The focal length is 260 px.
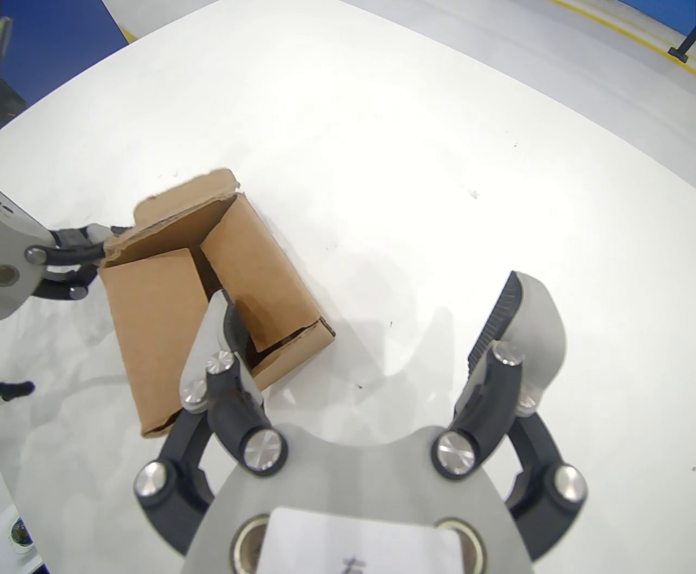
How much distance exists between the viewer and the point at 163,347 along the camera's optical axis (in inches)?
4.99

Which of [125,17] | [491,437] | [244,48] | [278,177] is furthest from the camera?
[125,17]

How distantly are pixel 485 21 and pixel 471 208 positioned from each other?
222.7cm

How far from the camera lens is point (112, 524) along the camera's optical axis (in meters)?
0.136

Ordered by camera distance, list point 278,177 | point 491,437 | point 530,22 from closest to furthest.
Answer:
point 491,437 < point 278,177 < point 530,22

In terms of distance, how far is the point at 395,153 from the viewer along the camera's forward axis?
0.827 feet

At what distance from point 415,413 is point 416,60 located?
1.255ft

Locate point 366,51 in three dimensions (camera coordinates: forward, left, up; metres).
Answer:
(0.321, -0.013, 0.281)

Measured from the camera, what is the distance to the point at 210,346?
0.088m

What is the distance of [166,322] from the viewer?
0.131 metres

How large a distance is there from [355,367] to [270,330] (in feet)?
0.235

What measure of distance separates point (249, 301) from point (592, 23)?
9.386 feet

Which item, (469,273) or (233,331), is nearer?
(233,331)

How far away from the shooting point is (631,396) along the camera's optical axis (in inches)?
6.55

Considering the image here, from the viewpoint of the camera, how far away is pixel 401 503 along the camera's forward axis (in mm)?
48

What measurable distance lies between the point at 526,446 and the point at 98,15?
4.882ft

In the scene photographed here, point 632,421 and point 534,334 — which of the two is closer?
point 534,334

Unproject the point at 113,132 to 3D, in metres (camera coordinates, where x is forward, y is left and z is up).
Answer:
(0.268, 0.270, 0.156)

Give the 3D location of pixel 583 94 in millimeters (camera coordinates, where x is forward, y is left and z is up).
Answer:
(1315, -1207, 951)

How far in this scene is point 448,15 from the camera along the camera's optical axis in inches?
64.47

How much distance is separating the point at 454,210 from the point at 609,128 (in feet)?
5.423

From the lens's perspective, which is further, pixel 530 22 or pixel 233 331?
pixel 530 22

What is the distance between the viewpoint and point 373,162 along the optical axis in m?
0.248
